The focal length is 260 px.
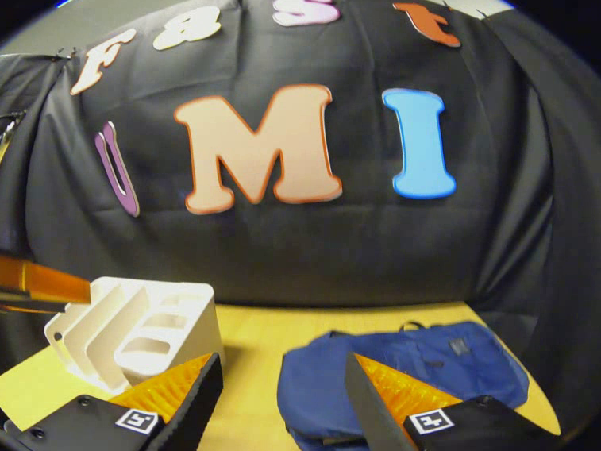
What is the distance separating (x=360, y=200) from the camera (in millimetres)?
564

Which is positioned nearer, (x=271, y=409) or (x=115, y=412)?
(x=115, y=412)

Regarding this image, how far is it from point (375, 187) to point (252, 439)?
1.981 feet

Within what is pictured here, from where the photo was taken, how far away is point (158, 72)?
0.492 m

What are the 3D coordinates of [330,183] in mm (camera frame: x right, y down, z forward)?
(67, -105, 557)

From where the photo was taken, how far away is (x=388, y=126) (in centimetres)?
52.1

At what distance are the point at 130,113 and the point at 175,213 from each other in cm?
36.0

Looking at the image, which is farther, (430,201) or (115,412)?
(430,201)

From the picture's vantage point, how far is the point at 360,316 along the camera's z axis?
0.590 meters

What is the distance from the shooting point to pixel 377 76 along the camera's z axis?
49.6 centimetres

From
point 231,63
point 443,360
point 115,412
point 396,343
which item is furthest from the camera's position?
point 231,63

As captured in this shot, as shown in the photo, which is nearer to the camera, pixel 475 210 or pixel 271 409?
pixel 271 409

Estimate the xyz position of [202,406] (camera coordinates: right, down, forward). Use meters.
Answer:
(-0.044, 0.092, 0.081)

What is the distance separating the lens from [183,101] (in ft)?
1.697

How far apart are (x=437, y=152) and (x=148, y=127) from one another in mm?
718

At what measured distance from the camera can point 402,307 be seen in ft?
2.031

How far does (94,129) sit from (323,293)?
2.873 feet

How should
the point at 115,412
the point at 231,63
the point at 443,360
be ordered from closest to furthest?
the point at 115,412 → the point at 443,360 → the point at 231,63

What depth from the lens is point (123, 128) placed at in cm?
53.3

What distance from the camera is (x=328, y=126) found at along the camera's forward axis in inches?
20.74

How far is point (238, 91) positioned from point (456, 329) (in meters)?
0.734

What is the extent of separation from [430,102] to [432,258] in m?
0.443

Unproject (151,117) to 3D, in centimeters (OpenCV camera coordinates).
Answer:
(-37.8, -33.3, 52.5)
